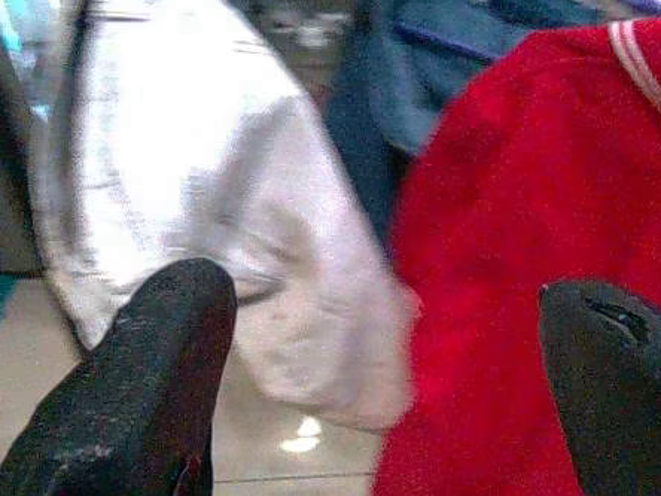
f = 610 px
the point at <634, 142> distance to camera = 28.2 cm
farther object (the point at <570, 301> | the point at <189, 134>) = the point at <189, 134>
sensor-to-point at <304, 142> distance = 36.8 cm
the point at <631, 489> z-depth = 7.2 cm
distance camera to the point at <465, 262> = 36.6 cm
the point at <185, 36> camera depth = 36.3 cm
